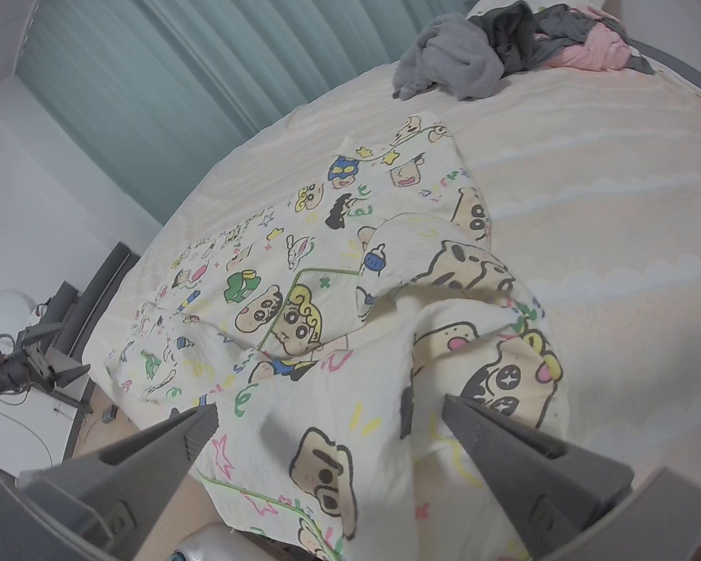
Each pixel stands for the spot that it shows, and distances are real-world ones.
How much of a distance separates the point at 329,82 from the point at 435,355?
162.7 centimetres

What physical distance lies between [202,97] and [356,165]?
172.3 cm

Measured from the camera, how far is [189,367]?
17.9 centimetres

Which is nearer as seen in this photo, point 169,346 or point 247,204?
point 169,346

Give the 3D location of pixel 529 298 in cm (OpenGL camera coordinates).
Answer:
(8.0, -0.7, -9.5)

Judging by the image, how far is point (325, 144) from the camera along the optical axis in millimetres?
425

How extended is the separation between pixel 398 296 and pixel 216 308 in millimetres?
210

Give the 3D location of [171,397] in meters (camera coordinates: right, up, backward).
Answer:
(-0.161, -0.107, -0.168)

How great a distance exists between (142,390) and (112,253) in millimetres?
2493

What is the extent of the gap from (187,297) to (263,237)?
14.5 cm

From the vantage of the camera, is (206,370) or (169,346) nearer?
(206,370)

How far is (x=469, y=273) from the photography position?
0.102 m

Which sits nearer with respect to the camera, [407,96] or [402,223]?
[402,223]

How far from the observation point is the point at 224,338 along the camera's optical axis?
0.192 m

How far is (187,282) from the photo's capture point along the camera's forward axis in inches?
12.62

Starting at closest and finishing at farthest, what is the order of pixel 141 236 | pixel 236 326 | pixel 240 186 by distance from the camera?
1. pixel 236 326
2. pixel 240 186
3. pixel 141 236

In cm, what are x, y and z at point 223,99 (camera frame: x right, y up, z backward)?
(-80.4, 120.7, -122.2)

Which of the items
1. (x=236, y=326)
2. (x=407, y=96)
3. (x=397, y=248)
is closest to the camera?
(x=397, y=248)

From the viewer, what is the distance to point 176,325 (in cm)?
22.8

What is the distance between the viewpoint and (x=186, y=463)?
5.5 cm

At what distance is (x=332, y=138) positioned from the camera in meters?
0.432

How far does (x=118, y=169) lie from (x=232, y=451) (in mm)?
2753

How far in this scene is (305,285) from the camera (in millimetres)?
168
